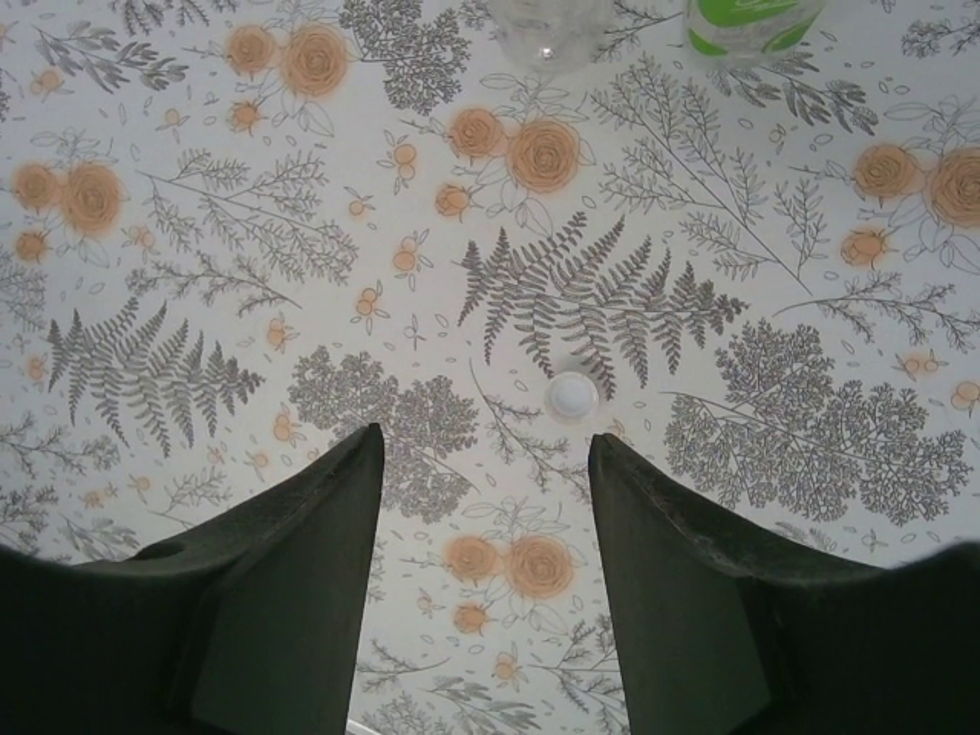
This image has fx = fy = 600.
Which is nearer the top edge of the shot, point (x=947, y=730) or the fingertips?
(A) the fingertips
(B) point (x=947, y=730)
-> A
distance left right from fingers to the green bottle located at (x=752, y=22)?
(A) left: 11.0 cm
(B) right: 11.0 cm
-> B
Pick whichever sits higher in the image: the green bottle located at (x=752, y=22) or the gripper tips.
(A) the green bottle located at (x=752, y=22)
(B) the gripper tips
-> A
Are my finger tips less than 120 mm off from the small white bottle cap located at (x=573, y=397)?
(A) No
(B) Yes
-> A
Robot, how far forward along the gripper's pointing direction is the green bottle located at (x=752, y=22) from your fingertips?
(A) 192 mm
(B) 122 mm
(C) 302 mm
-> A
